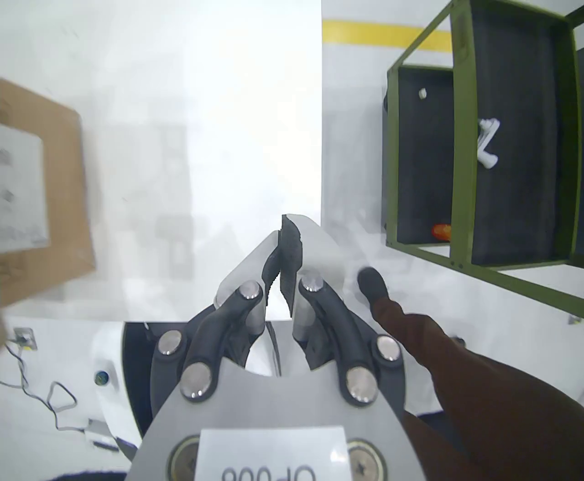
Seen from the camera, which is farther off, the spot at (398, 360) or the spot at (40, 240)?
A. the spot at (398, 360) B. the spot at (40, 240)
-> B
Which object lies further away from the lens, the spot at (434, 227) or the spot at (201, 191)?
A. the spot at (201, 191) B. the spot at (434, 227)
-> B
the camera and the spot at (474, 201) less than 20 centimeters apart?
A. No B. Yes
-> A
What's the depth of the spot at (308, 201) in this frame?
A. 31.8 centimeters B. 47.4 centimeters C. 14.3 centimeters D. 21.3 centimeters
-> A
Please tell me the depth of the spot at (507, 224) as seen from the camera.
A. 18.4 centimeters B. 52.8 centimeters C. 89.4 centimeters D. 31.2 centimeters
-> B
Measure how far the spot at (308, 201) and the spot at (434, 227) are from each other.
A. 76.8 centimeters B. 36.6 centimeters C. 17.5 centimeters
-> A
